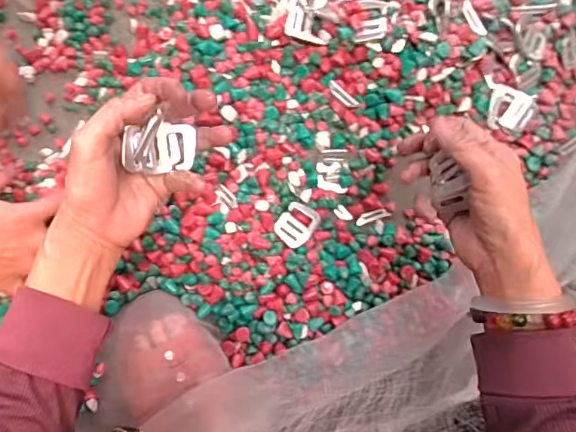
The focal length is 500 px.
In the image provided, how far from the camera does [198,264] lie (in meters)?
0.478

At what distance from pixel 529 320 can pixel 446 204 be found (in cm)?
10.5

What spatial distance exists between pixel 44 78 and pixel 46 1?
8.3cm

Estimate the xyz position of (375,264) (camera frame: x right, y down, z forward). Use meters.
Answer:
(0.085, 0.047, 0.509)

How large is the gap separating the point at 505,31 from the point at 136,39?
368mm

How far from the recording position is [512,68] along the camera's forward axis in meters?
0.499

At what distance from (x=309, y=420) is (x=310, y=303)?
0.112m

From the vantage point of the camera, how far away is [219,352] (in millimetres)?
493

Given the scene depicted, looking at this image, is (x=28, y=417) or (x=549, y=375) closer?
(x=28, y=417)

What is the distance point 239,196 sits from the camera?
0.500 metres

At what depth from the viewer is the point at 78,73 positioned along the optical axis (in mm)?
506

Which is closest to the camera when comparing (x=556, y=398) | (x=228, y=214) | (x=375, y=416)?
(x=556, y=398)

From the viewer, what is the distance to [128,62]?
1.663 ft

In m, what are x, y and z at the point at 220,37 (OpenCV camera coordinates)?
(-0.069, -0.182, 0.498)

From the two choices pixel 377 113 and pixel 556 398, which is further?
pixel 377 113

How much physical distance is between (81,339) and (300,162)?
0.925 feet

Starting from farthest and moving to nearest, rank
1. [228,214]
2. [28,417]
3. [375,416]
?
[228,214] > [375,416] > [28,417]

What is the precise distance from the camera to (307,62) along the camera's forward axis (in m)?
0.507

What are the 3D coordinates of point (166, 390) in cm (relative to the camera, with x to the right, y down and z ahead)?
(-11.5, 16.3, 47.0)

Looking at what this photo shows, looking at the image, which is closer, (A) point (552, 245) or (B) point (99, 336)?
(B) point (99, 336)

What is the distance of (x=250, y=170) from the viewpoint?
510 millimetres

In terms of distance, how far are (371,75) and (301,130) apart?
0.086 meters

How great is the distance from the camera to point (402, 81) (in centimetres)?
49.5
